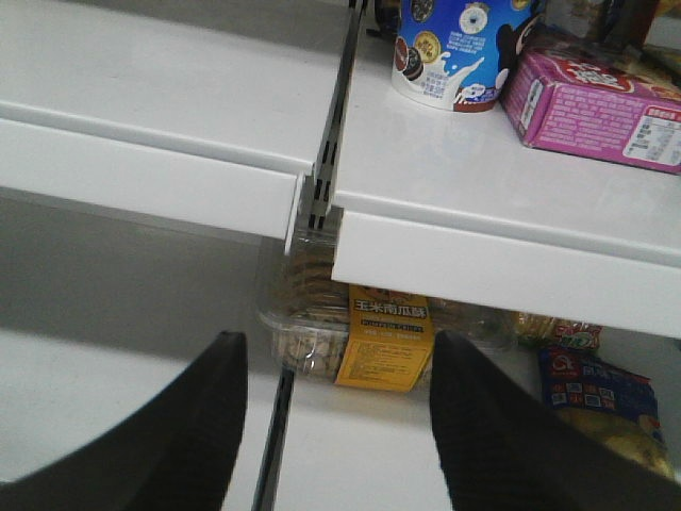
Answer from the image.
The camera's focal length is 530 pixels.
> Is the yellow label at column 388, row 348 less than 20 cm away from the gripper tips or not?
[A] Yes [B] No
B
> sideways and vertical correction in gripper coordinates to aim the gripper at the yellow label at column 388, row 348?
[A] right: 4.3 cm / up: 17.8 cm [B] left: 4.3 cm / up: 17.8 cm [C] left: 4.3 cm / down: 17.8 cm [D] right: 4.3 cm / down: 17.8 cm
D
